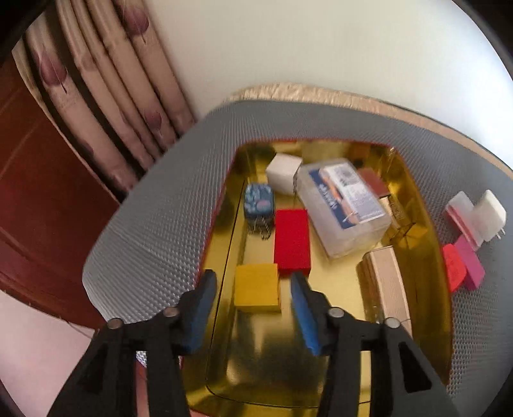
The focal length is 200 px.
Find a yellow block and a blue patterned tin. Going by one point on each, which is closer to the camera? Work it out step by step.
Yellow block: at (256, 287), depth ≈ 12.4 cm
Blue patterned tin: at (258, 200), depth ≈ 17.7 cm
Depths: 12.4 < 17.7
Closer to the camera: yellow block
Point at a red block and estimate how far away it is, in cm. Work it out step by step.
Location: (292, 239)
Opposite edges: (274, 243), (310, 242)
Apparent size = √((310 − 274)² + (243 − 242)²) = 36 px
True size ≈ 2.9 cm
Distance from the camera = focal length × true size / apparent size = 200 × 2.9 / 36 = 16.1 cm
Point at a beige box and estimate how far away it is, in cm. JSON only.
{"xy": [386, 281], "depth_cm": 11.7}
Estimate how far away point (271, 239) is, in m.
0.183
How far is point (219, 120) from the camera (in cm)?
34.4
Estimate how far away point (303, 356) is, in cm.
12.2
